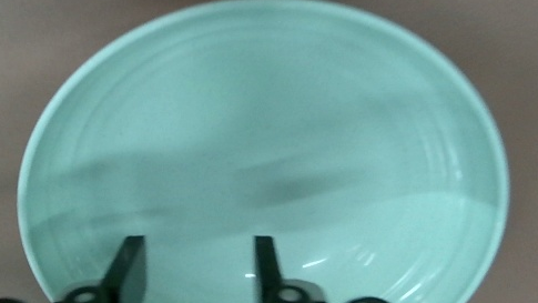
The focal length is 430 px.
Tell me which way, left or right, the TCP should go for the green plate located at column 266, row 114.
Right.
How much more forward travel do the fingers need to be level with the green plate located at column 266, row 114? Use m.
Around 0.016 m.
